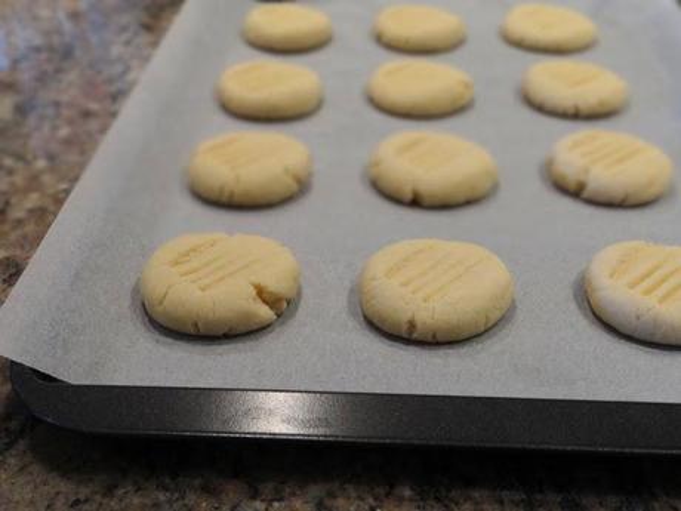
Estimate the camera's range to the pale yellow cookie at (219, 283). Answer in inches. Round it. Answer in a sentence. From the lens, the pale yellow cookie at (219, 283) is about 14 inches away.
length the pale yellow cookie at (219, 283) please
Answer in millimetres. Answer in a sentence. The longest measurement of the pale yellow cookie at (219, 283) is around 49 millimetres.
